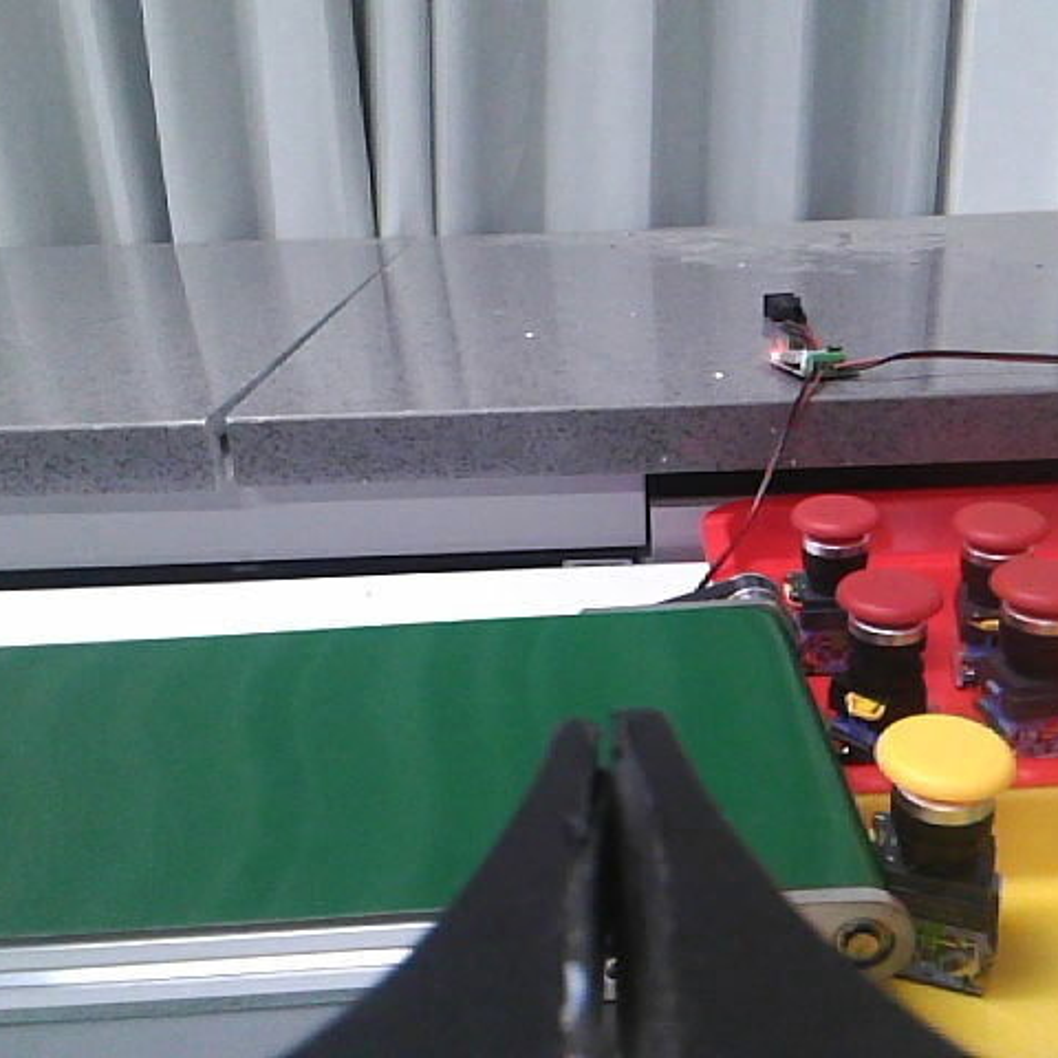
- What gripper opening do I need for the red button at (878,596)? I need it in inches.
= 1.4
